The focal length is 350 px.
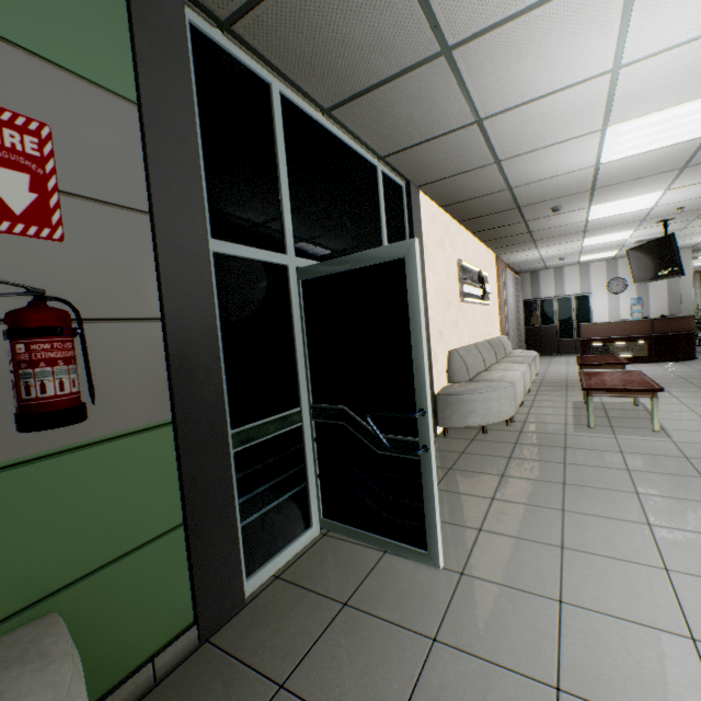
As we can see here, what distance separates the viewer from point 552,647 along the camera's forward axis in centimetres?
155

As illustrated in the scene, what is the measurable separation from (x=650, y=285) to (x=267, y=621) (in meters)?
14.9

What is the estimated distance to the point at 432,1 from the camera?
6.49 ft

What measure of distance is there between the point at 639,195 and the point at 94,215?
289 inches

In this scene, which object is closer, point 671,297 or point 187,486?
point 187,486

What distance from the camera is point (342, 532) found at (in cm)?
255

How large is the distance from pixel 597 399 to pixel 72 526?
277 inches

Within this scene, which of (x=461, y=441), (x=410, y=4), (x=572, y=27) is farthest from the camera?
(x=461, y=441)

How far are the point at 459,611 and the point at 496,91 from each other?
3601 mm

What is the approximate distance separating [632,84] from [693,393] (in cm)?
532

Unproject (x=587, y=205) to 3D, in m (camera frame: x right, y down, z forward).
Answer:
(4.01, -2.45, 5.93)

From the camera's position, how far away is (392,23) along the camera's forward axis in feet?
6.88

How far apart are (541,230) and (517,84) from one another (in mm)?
5377

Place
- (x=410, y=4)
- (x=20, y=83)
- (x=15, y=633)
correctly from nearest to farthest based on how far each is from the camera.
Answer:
(x=15, y=633) → (x=20, y=83) → (x=410, y=4)

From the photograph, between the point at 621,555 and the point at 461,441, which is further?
the point at 461,441

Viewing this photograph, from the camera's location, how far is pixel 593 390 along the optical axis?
4406 mm

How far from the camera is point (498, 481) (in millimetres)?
3223

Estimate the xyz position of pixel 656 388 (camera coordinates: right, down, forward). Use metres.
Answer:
(3.58, 0.44, 4.09)

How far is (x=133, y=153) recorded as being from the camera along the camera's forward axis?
160cm

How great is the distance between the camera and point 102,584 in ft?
4.66

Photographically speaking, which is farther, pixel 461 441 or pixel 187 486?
pixel 461 441

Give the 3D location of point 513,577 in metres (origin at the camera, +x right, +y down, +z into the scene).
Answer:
(0.93, 1.30, 2.00)

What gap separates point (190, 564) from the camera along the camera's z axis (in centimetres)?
172
